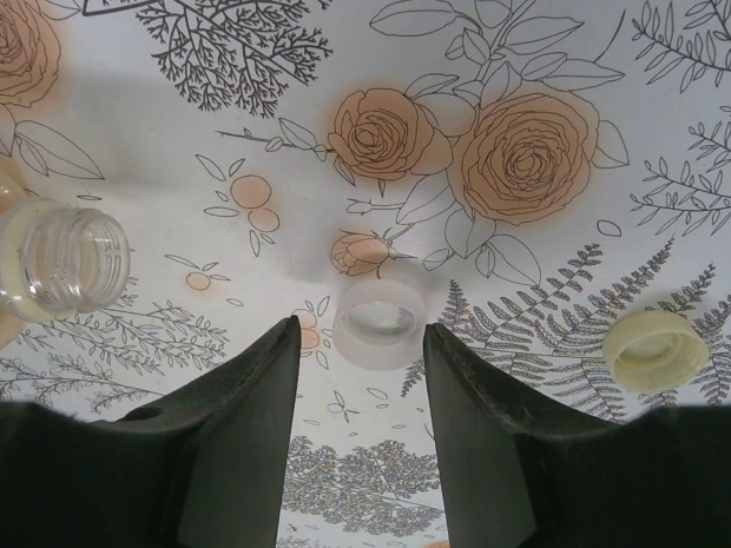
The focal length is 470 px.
i need the depth for the yellowish cap at (657, 348)
16.4 cm
Which is more close to camera, the whitish cap at (380, 323) or the point at (667, 107)?
the point at (667, 107)
the depth at the point at (50, 350)?
18.9 cm
Tell me if the point at (596, 8) is nearer to the camera than 20 cm.
yep
i need the depth for the point at (363, 324)
16.9 cm
distance the point at (493, 283) and the whitish cap at (380, 323)
4.2 cm
I need to know if the point at (493, 283) is closer than 28 cm to the camera.
yep
distance camera the point at (250, 191)
14.0 cm
